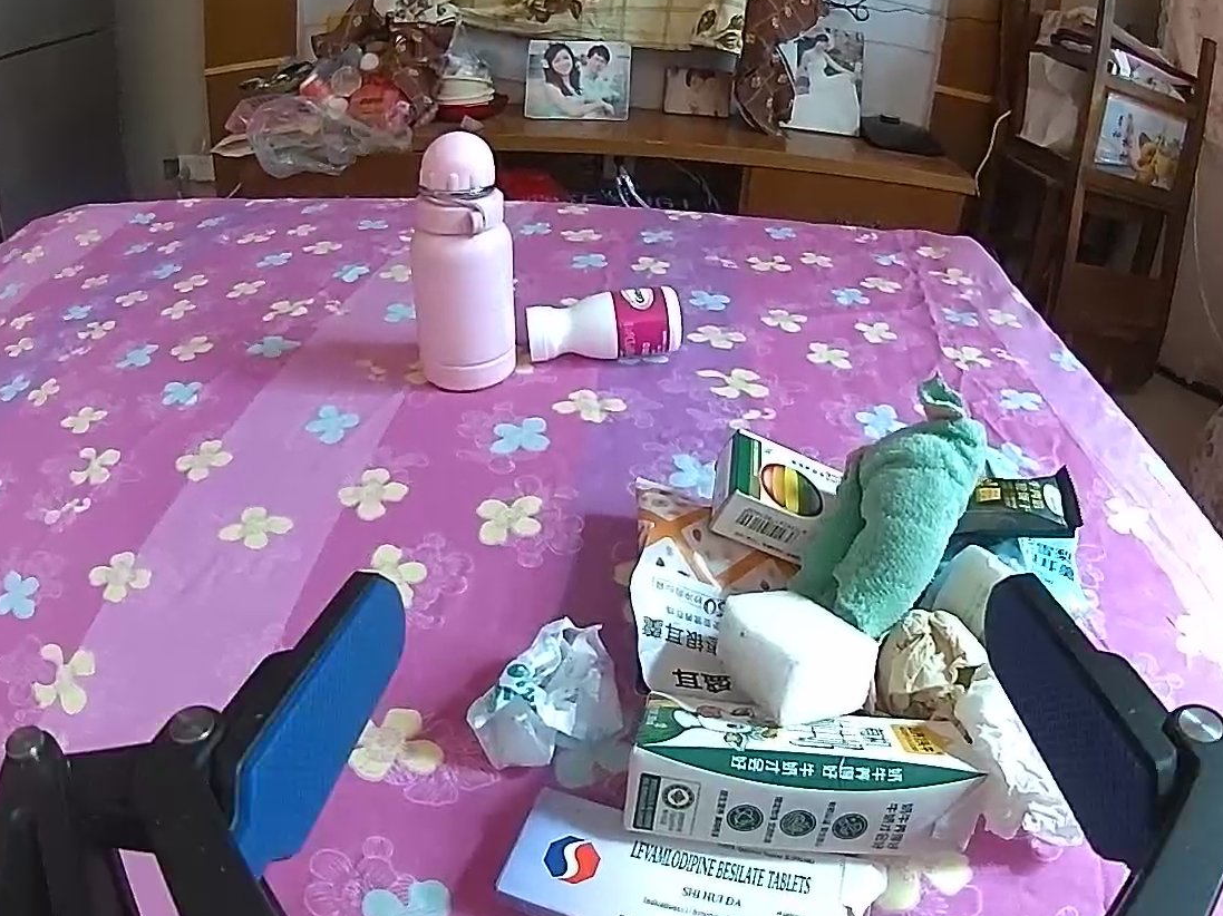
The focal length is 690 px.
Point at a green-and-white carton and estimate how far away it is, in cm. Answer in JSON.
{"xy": [793, 778], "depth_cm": 18.7}
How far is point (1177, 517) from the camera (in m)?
0.389
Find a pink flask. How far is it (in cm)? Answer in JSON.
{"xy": [464, 276], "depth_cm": 41.0}
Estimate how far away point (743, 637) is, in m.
0.236
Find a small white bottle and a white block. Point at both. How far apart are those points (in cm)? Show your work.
Small white bottle: pixel (609, 327), depth ≈ 47.9 cm
White block: pixel (793, 655), depth ≈ 22.3 cm
Gap across the image ≈ 16.3 cm
Depth gap = 47.9 − 22.3 = 25.6 cm
Distance = √(gap across the image² + depth gap²) = √(16.3² + 25.6²) = 30.3 cm
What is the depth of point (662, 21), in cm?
148.7
